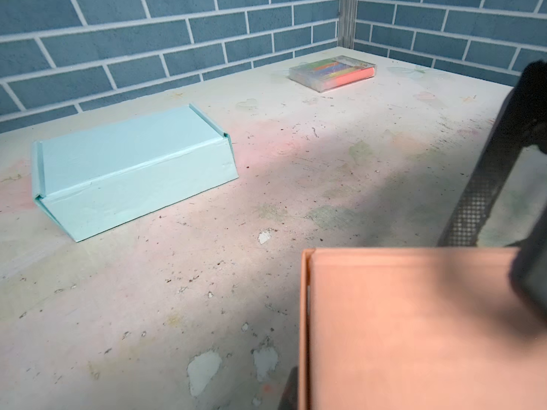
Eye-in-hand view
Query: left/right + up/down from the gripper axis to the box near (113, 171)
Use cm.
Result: left: 15.7 centimetres, up: 3.7 centimetres
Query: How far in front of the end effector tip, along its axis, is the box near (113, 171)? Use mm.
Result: 145 millimetres
